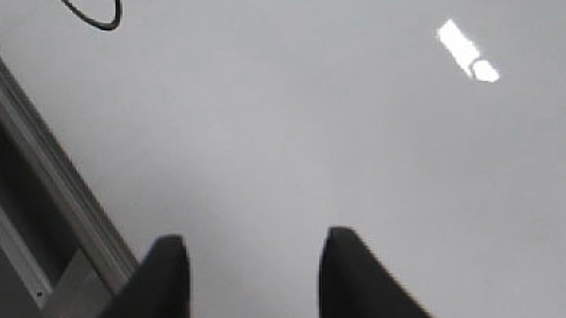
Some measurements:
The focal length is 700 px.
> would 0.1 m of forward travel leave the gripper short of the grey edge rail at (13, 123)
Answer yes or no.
Yes
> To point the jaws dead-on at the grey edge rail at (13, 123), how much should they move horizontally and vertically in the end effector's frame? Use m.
0.121 m to the left; 0.068 m down
